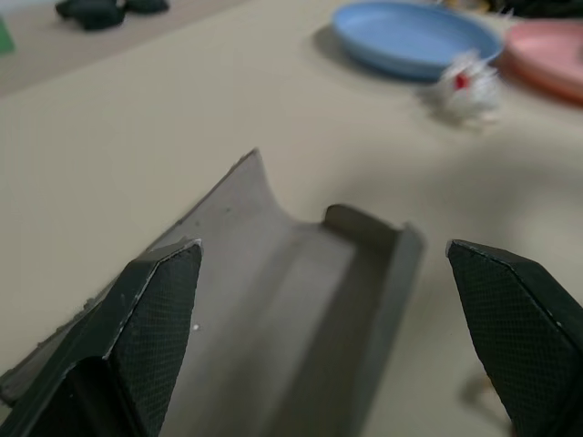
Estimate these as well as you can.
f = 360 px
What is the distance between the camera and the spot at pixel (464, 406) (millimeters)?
I'd say 152 mm.
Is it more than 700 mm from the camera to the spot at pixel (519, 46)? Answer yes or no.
no
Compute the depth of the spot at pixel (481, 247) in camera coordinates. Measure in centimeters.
Close to 9.3 cm.
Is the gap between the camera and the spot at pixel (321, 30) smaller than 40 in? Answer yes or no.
yes
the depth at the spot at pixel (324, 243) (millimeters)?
Approximately 212 mm.
